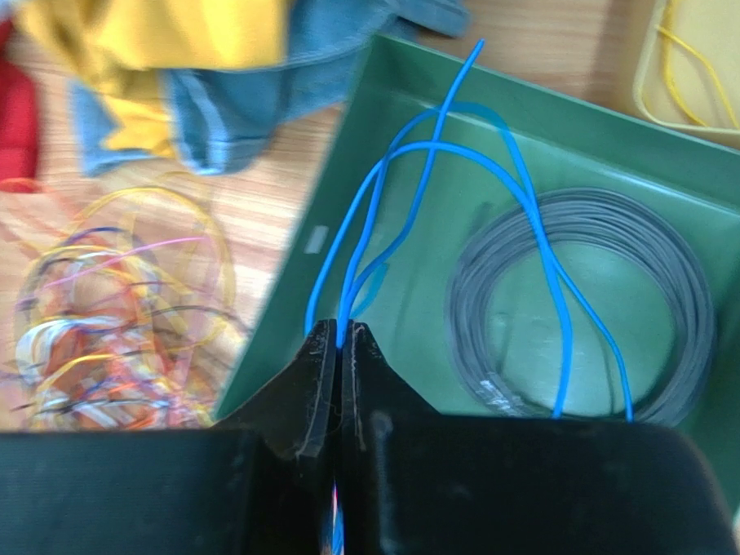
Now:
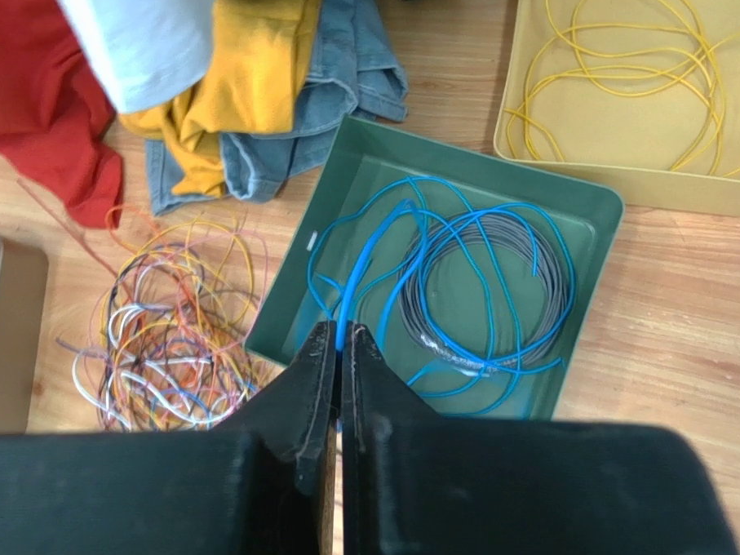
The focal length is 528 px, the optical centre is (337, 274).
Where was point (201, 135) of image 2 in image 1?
[127, 70]
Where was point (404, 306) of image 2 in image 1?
[456, 337]
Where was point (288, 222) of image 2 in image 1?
[281, 194]
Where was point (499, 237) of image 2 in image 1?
[610, 236]
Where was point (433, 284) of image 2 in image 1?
[502, 305]
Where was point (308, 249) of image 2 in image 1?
[311, 252]
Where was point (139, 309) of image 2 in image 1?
[68, 325]
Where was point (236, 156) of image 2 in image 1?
[190, 102]
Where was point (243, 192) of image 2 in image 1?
[206, 163]
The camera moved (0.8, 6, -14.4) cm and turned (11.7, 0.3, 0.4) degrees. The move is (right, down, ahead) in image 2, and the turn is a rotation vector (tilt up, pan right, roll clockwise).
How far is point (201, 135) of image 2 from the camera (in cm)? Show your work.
Same point in image 1: (127, 70)
Lens distortion: small
Without the rotation = (127, 70) rotated by (-11.7, -0.3, -0.4) degrees = (134, 187)
Shift in x = 134 - 201 = -67 px
Pixels from centre = 134 - 337 = -203 px
Depth = (focal length * move right - pixels from centre * move ahead) / shift = (528 * 0.8 - (-203) * (-14.4)) / (-67) = (422.4 - 2923.2) / (-67) = -2500.8 / (-67) = 37.3 cm
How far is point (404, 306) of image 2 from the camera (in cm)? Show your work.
Same point in image 1: (456, 337)
Lens distortion: small
Without the rotation = (456, 337) rotated by (-11.7, -0.3, -0.4) degrees = (459, 450)
Shift in y = 450 - 306 = 144 px
Pixels from centre = 450 - 274 = 176 px
Depth = (focal length * move down - pixels from centre * move ahead) / shift = (528 * 6 - 176 * (-14.4)) / 144 = (3168 - (-2534.4)) / 144 = 5702.4 / 144 = 39.6 cm
